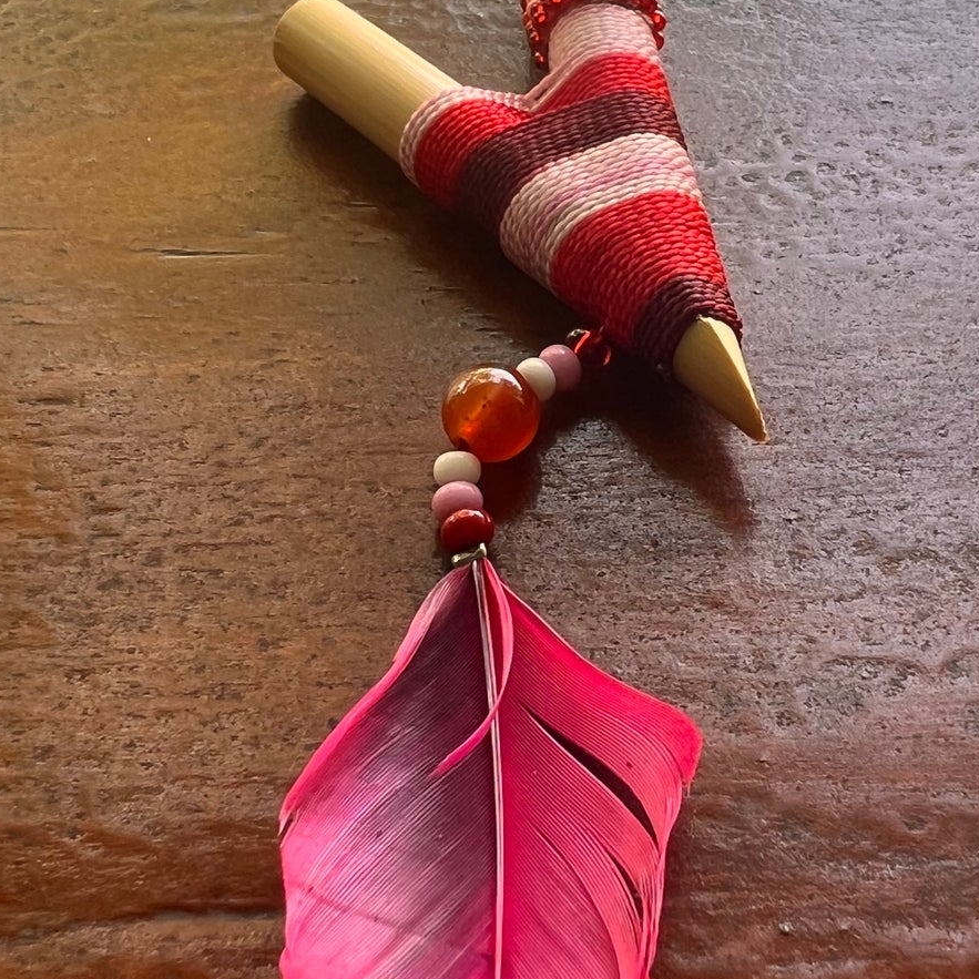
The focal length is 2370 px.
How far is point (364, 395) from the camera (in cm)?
24.1
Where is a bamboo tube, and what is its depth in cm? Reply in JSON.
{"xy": [408, 83], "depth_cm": 26.5}
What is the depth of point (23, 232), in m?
0.257
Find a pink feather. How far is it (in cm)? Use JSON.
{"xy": [480, 964], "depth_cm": 19.5}
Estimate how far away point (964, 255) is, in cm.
25.5
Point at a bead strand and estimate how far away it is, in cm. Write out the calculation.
Location: (498, 429)
Opposite edges: (436, 526), (572, 332)
Span in pixels = sqrt((572 - 436)**2 + (526 - 332)**2) = 237 px
Actual span ~ 2.3 cm
Depth = focal length * actual span / span in pixels = 2370 * 2.3 / 237 = 23.0 cm
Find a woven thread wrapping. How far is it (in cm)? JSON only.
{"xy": [585, 169], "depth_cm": 25.1}
